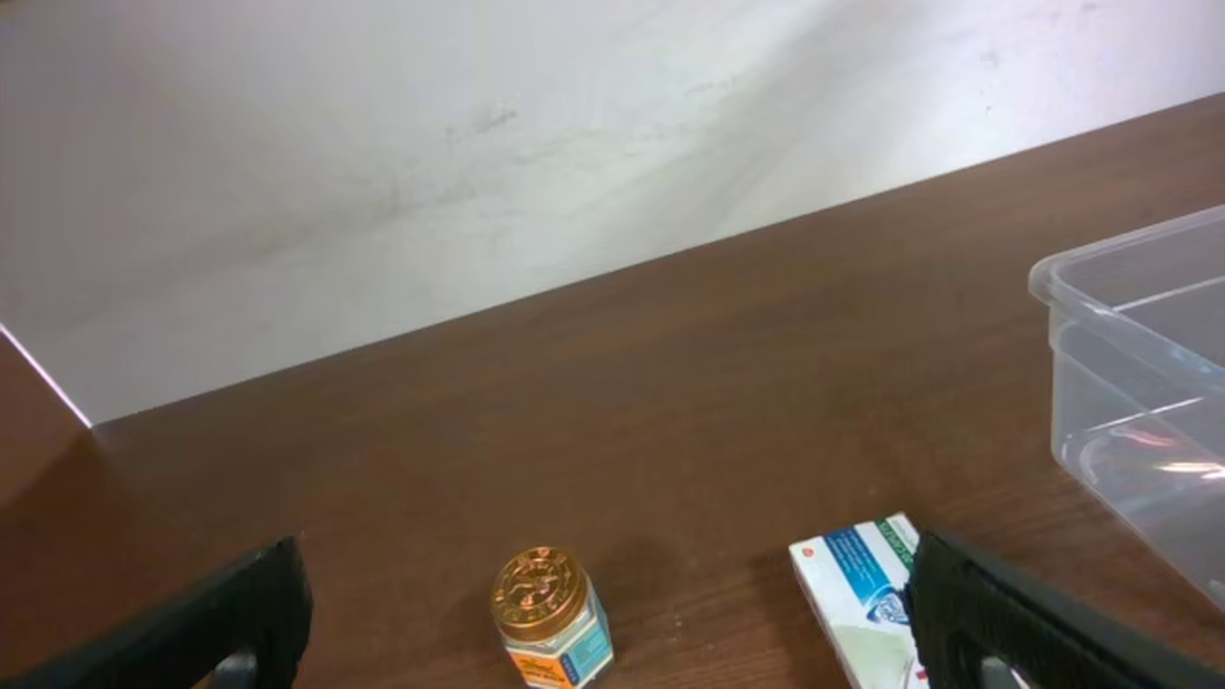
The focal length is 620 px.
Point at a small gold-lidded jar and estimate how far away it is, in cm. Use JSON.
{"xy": [550, 621], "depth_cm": 23.5}
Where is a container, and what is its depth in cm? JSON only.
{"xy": [1134, 288], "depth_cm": 27.0}
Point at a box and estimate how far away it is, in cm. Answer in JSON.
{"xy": [852, 563], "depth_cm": 24.6}
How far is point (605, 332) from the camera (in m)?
0.525
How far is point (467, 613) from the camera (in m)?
0.310
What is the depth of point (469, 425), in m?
0.458
